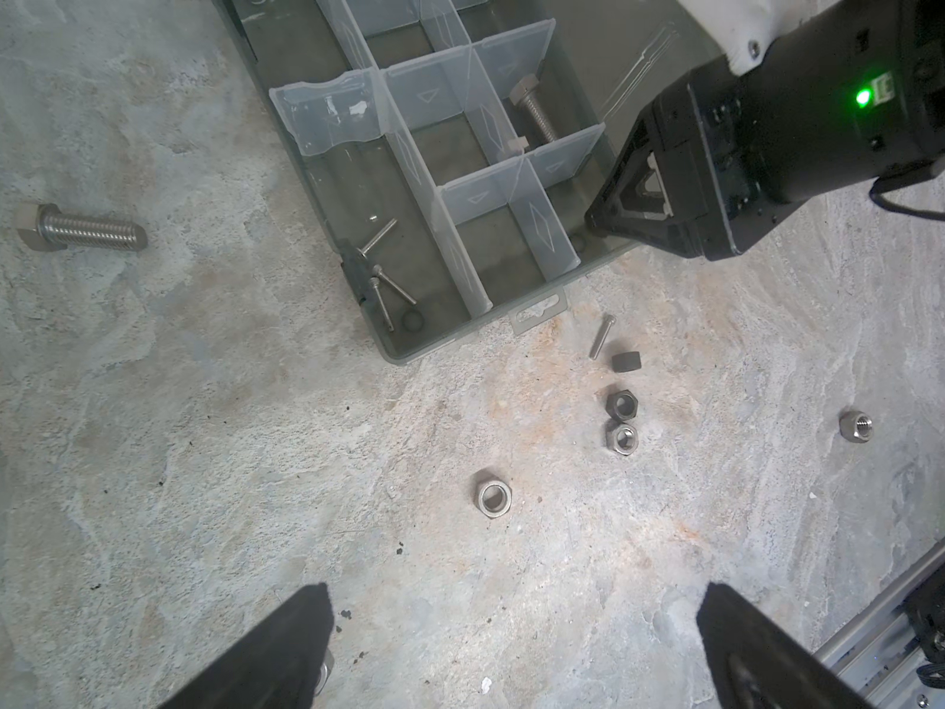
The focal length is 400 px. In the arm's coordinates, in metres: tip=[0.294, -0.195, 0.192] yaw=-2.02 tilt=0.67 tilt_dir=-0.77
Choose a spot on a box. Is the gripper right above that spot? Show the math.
Box: at (398, 353)
Going straight down, the gripper lands at: (448, 502)
Offset right in the image ≈ -0.037 m
Offset up in the image ≈ 0.090 m
Image right, in the arm's axes = (cos(yaw), sin(yaw)) = (cos(-2.02), sin(-2.02)) = (-0.434, -0.901)
Image up, in the arm's axes = (-sin(yaw), cos(yaw)) = (0.901, -0.434)
Move = offset right × image right + offset up × image up = -0.037 × (-0.434, -0.901) + 0.090 × (0.901, -0.434) = (0.097, -0.006) m
Target = tip + move = (0.294, -0.195) + (0.097, -0.006) = (0.391, -0.201) m
Length of the move = √(0.097² + (-0.006)²) = 0.097 m
Lined up (within 0.02 m)? 0.097 ≥ 0.02, so no
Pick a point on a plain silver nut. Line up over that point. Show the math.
Plain silver nut: at (494, 497)
Going straight down, the gripper lands at: (448, 502)
Offset right in the image ≈ 0.030 m
Offset up in the image ≈ 0.001 m
Image right, in the arm's axes = (cos(yaw), sin(yaw)) = (cos(-2.02), sin(-2.02)) = (-0.434, -0.901)
Image up, in the arm's axes = (-sin(yaw), cos(yaw)) = (0.901, -0.434)
Move = offset right × image right + offset up × image up = 0.030 × (-0.434, -0.901) + 0.001 × (0.901, -0.434) = (-0.012, -0.027) m
Target = tip + move = (0.294, -0.195) + (-0.012, -0.027) = (0.282, -0.222) m
Length of the move = √((-0.012)² + (-0.027)²) = 0.030 m
Lined up to begin with (within 0.02 m)? 0.030 ≥ 0.02, so no
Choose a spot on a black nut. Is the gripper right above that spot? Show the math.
Black nut: at (622, 403)
Going straight down, the gripper lands at: (448, 502)
Offset right in the image ≈ 0.130 m
Offset up in the image ≈ 0.063 m
Image right, in the arm's axes = (cos(yaw), sin(yaw)) = (cos(-2.02), sin(-2.02)) = (-0.434, -0.901)
Image up, in the arm's axes = (-sin(yaw), cos(yaw)) = (0.901, -0.434)
Move = offset right × image right + offset up × image up = 0.130 × (-0.434, -0.901) + 0.063 × (0.901, -0.434) = (0.000, -0.144) m
Target = tip + move = (0.294, -0.195) + (0.000, -0.144) = (0.294, -0.339) m
Length of the move = √(0.000² + (-0.144)²) = 0.144 m
Lined up (within 0.02 m)? 0.144 ≥ 0.02, so no
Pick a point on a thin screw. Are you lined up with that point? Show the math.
Thin screw: at (602, 335)
Going straight down, the gripper lands at: (448, 502)
Offset right in the image ≈ 0.113 m
Offset up in the image ≈ 0.111 m
Image right, in the arm's axes = (cos(yaw), sin(yaw)) = (cos(-2.02), sin(-2.02)) = (-0.434, -0.901)
Image up, in the arm's axes = (-sin(yaw), cos(yaw)) = (0.901, -0.434)
Move = offset right × image right + offset up × image up = 0.113 × (-0.434, -0.901) + 0.111 × (0.901, -0.434) = (0.051, -0.150) m
Target = tip + move = (0.294, -0.195) + (0.051, -0.150) = (0.345, -0.345) m
Length of the move = √(0.051² + (-0.150)²) = 0.158 m
Lined up (within 0.02 m)? 0.158 ≥ 0.02, so no
